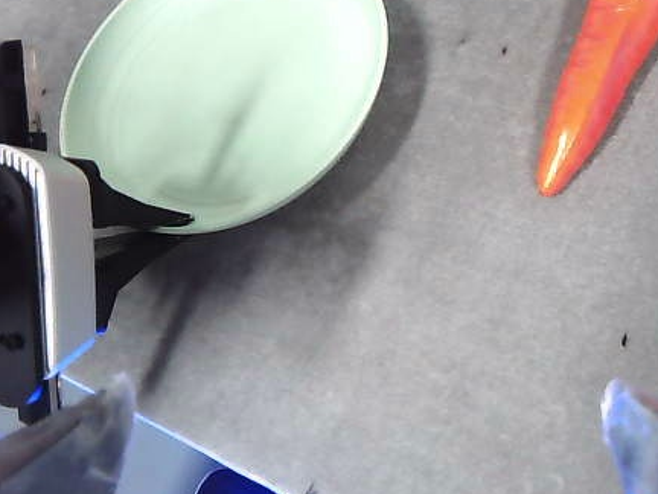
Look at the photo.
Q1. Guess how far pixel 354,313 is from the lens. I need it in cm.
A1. 34.9

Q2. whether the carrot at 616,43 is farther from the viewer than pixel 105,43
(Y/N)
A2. N

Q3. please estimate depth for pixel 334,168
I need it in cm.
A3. 37.8

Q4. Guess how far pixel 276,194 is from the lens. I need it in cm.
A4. 36.9

